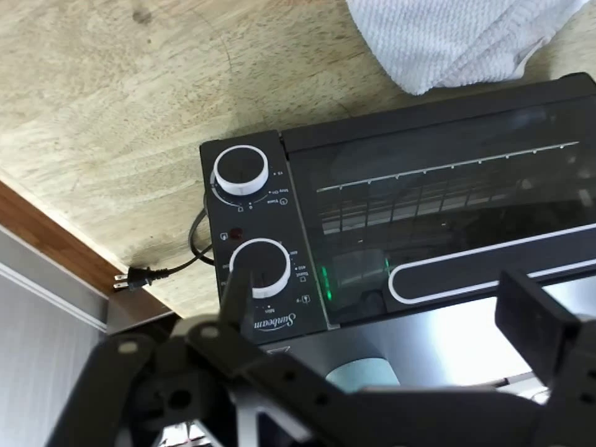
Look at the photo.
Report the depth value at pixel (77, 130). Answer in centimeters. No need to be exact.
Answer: 38 centimeters.
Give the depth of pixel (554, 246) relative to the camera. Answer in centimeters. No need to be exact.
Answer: 31 centimeters.
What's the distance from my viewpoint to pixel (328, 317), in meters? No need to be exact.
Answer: 0.30 meters.
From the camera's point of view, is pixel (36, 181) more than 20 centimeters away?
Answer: Yes.
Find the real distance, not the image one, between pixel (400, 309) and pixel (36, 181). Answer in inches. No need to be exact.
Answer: 14 inches.
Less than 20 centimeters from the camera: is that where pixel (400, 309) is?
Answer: No.
